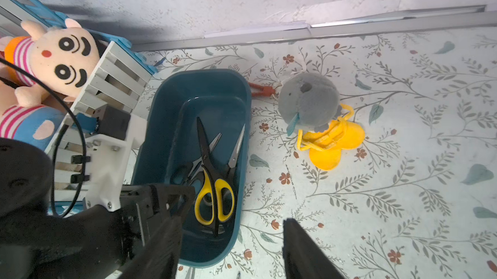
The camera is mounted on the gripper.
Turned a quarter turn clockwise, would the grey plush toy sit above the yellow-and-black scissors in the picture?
No

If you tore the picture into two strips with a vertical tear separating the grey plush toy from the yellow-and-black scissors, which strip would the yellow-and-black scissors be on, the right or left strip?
Left

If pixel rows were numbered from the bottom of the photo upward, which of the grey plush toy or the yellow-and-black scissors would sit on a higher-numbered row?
The grey plush toy

